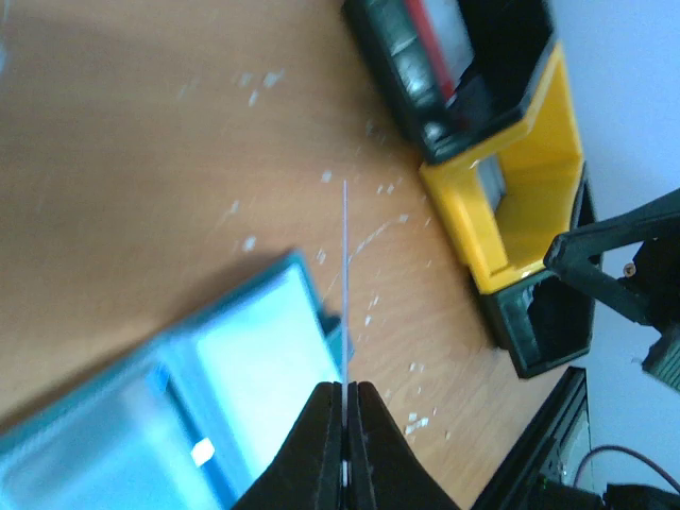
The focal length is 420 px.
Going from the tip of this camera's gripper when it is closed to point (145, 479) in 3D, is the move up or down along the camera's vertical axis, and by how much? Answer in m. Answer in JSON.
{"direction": "down", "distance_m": 0.043}

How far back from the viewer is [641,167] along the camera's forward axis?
1.988 ft

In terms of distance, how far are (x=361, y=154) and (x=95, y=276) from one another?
0.564 feet

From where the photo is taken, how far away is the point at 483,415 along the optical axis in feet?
1.27

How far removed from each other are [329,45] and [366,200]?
0.10 metres

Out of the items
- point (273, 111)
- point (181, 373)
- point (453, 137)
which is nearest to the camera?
point (181, 373)

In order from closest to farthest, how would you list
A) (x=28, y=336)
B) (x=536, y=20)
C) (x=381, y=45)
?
(x=28, y=336) < (x=381, y=45) < (x=536, y=20)

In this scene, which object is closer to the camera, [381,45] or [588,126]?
[381,45]

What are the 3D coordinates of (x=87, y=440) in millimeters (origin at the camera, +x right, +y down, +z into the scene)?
(-80, 59, 132)

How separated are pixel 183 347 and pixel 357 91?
0.621 ft

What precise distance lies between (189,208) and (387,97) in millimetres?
169

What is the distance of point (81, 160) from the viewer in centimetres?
14.4

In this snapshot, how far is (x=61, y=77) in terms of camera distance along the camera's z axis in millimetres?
140

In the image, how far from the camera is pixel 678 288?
0.599 ft

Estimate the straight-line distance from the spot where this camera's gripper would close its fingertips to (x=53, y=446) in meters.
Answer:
0.10

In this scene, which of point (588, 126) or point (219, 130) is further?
point (588, 126)

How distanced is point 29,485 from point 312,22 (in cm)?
24.3

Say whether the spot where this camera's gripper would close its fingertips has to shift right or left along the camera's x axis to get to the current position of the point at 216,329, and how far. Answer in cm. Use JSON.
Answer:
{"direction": "left", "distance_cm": 4.9}

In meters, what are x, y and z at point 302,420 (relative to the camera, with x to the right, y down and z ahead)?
(-0.006, 0.029, 0.073)

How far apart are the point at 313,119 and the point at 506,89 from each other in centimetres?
14.7

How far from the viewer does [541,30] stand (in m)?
0.33

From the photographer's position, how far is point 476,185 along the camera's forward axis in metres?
0.29

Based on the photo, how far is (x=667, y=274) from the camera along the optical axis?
181 millimetres

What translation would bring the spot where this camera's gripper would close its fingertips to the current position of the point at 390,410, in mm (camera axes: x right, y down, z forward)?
(34, 68, 181)

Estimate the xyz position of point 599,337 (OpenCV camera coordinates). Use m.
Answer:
(0.431, 0.133, 0.674)

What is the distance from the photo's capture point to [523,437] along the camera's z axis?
47.7cm

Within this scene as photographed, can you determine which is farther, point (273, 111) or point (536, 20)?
point (536, 20)
